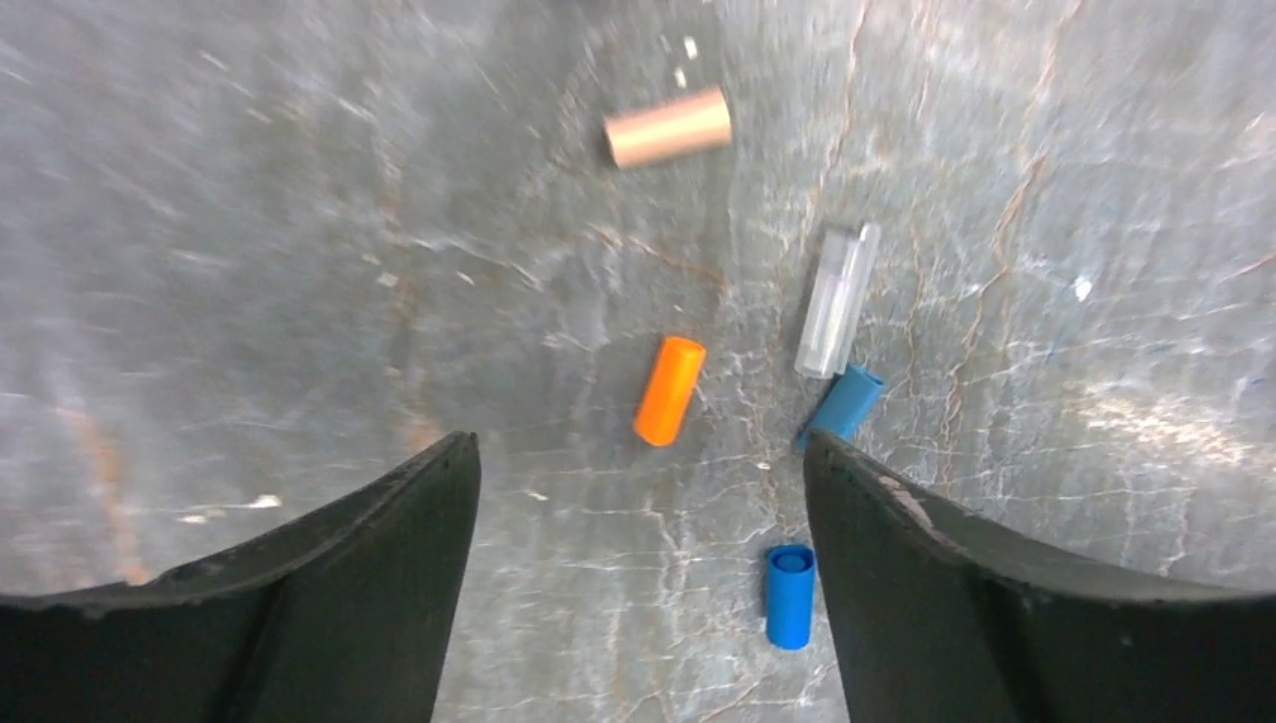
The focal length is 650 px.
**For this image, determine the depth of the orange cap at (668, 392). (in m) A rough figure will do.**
Approximately 0.19 metres.

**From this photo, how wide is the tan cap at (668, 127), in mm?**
My estimate is 13 millimetres.

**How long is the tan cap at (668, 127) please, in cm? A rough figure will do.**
My estimate is 3 centimetres.

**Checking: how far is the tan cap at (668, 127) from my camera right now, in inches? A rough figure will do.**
Estimated at 6 inches.

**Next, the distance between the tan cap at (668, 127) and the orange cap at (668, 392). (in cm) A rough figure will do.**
It's about 7 centimetres.

